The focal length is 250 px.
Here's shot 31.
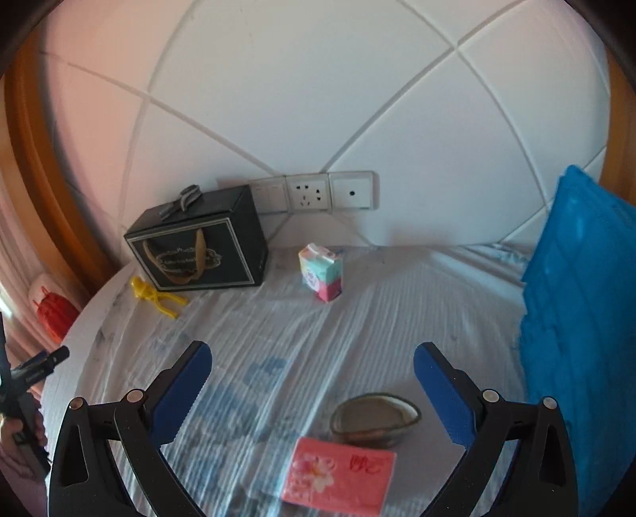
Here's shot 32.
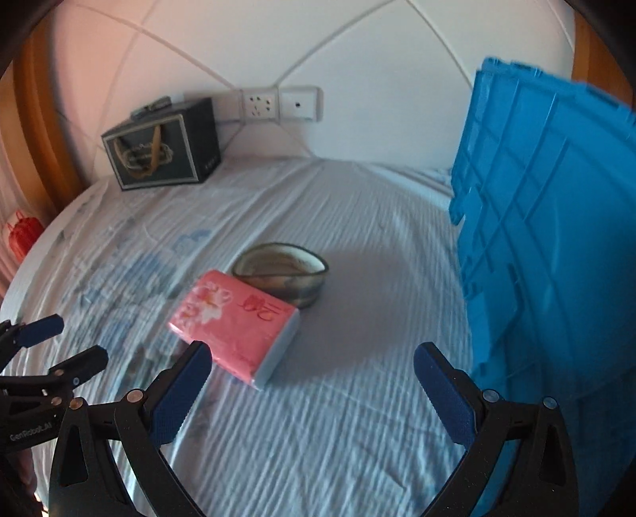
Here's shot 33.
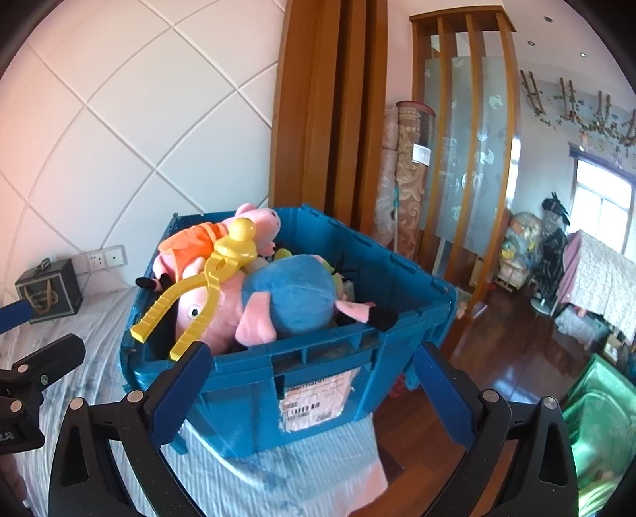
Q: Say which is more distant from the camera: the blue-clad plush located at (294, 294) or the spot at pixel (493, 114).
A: spot at pixel (493, 114)
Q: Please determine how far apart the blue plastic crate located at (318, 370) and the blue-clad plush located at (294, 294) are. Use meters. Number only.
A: 0.078
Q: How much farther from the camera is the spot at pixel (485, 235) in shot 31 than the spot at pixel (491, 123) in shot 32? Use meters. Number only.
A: 0.307
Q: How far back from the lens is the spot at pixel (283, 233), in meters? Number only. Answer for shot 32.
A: 0.367
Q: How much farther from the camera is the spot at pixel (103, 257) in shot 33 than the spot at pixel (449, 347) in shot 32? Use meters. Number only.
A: 0.401
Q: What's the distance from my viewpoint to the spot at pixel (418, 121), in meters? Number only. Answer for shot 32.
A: 0.425
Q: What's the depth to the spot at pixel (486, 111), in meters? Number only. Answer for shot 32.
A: 0.170
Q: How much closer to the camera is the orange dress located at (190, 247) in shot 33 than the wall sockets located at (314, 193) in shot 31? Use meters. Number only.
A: 0.206
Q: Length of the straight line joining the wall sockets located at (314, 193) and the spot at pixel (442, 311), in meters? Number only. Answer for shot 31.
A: 0.329
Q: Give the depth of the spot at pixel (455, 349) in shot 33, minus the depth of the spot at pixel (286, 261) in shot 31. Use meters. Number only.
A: 0.671
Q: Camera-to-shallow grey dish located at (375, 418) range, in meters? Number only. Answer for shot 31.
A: 0.255
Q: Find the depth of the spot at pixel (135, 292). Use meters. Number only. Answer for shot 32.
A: 0.291
